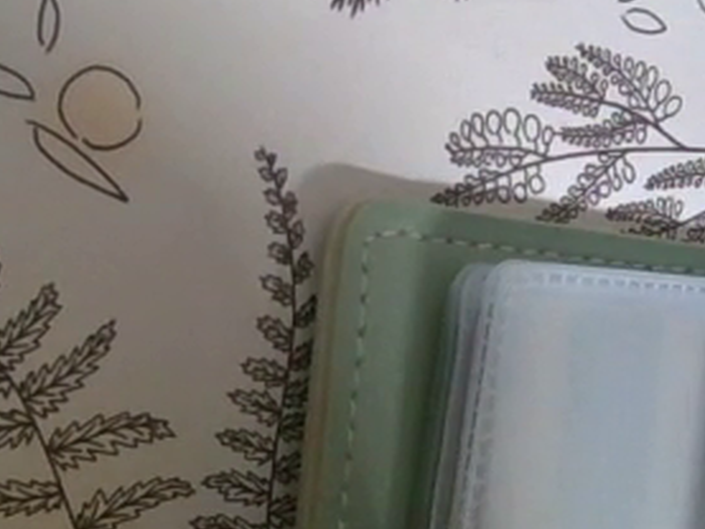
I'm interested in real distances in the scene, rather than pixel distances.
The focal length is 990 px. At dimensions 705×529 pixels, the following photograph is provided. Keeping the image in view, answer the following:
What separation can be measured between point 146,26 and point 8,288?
2.6 cm

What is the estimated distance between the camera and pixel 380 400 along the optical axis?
0.317ft

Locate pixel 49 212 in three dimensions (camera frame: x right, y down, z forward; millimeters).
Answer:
(-26, -4, 84)

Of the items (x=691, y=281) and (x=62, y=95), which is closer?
(x=62, y=95)

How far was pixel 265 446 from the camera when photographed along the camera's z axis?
0.096m

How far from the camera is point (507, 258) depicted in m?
0.102

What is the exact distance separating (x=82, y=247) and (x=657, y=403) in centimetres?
6.3

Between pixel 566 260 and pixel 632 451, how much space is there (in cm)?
2.2

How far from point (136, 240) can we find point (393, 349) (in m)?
0.027

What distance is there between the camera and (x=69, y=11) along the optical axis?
3.28 inches

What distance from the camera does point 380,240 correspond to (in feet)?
0.315

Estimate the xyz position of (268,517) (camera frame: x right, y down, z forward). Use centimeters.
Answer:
(-0.8, 2.5, 9.7)

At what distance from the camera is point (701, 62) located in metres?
0.117

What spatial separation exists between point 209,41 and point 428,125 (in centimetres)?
2.4

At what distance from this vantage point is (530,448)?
0.329ft

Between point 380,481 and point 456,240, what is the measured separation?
0.082 feet

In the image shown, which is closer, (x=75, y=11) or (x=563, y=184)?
(x=75, y=11)

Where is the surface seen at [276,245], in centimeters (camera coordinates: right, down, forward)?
(-0.7, -0.2, 9.4)

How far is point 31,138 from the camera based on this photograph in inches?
3.26

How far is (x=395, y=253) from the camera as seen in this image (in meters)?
0.097
